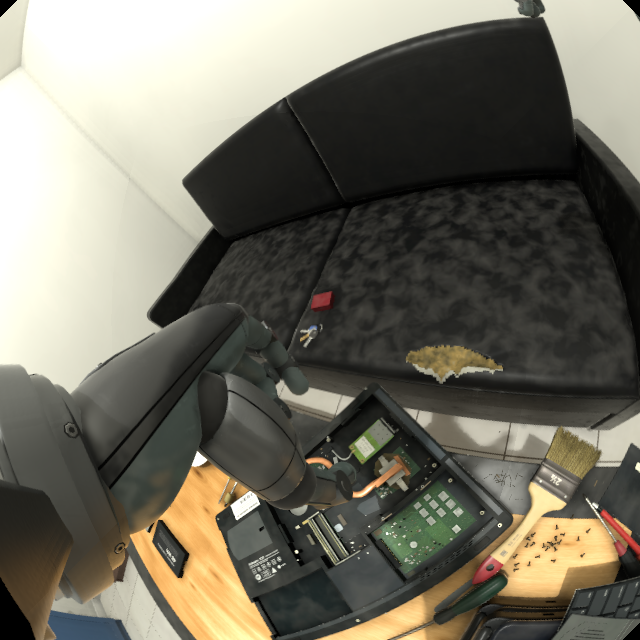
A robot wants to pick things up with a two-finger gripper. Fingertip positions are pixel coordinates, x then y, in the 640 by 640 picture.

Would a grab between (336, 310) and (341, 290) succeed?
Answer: No

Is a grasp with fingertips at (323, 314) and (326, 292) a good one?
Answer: Yes

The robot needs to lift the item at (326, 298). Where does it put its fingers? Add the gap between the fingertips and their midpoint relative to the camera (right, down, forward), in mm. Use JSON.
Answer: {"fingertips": [[321, 317], [326, 290]], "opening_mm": 90, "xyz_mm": [12, -45, 701]}

